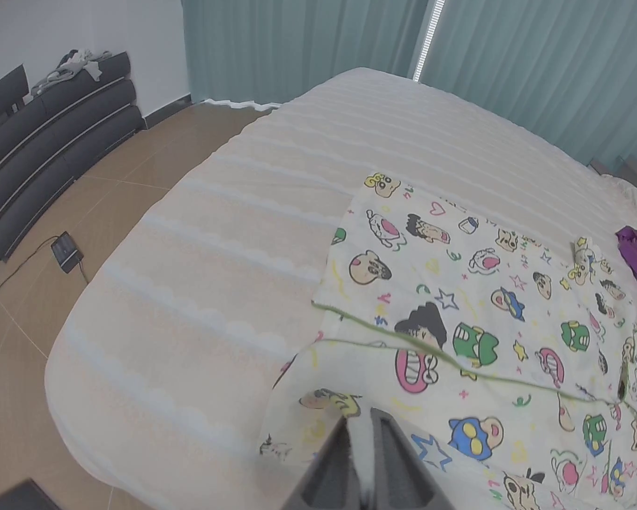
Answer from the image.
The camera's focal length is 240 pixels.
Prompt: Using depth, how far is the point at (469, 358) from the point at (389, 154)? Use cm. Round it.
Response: 37 centimeters

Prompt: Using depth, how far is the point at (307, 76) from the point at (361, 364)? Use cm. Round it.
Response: 184 centimeters

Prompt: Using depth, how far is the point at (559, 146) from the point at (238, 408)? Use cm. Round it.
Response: 206 centimeters

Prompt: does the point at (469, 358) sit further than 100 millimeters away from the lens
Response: yes

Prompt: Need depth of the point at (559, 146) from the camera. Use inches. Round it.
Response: 42 inches, roughly.

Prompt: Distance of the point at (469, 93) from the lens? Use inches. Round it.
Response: 45 inches from the camera.

